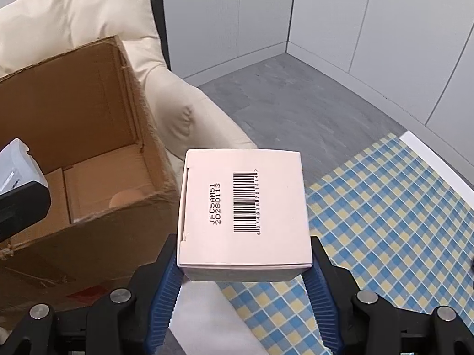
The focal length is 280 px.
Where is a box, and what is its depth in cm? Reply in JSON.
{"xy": [242, 229], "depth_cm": 10.3}
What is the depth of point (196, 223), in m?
0.104
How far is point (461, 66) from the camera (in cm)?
79.9
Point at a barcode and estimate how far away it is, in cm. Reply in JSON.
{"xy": [244, 181], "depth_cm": 11.2}
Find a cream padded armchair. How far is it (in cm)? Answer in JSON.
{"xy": [84, 8], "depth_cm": 41.4}
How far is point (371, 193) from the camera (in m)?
0.397
